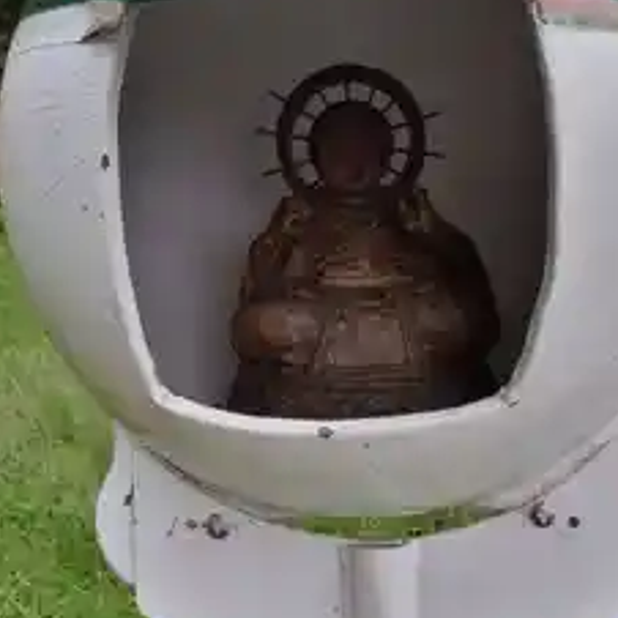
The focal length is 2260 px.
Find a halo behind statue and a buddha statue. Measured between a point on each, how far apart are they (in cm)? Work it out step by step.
Halo behind statue: pixel (362, 99), depth ≈ 163.7 cm
Buddha statue: pixel (359, 269), depth ≈ 156.4 cm
Difference across the image ≈ 12.4 cm
Depth difference = 163.7 − 156.4 = 7.3 cm
Straight-line distance = √(difference across the image² + depth difference²) = √(12.4² + 7.3²) = 14.4 cm
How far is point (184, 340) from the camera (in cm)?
164.0
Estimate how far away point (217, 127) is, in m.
1.68
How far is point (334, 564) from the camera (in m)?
1.61
